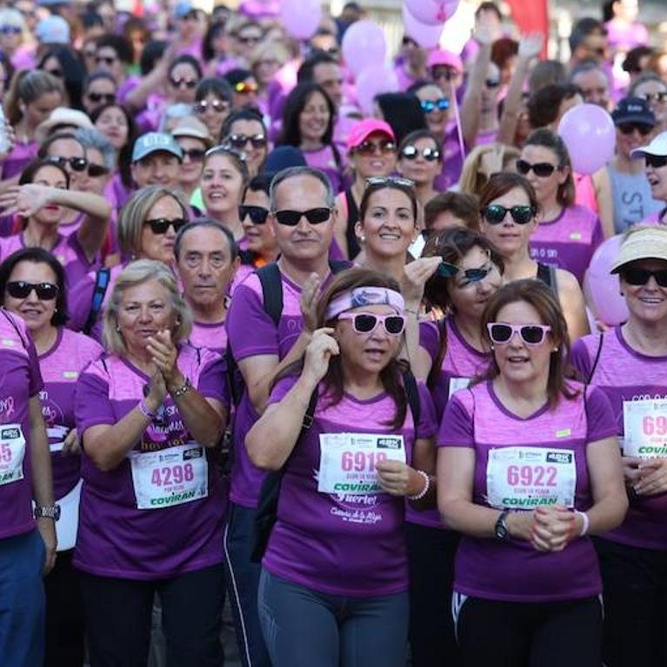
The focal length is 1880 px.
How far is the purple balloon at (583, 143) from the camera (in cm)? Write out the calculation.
Endpoints: (587, 103), (587, 175)
True size ≈ 35.2 cm
Size in the image = 175 − 103 = 72 px
Distance from the camera = focal length × true size ÷ size in the image = 1880 × 35.2 ÷ 72 = 919.1 cm
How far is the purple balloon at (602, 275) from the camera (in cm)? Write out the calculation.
Endpoints: (604, 239), (610, 326)
True size ≈ 34.1 cm
Size in the image = √((610 − 604)² + (326 − 239)²) = 87 px
Distance from the camera = focal length × true size ÷ size in the image = 1880 × 34.1 ÷ 87 = 736.9 cm
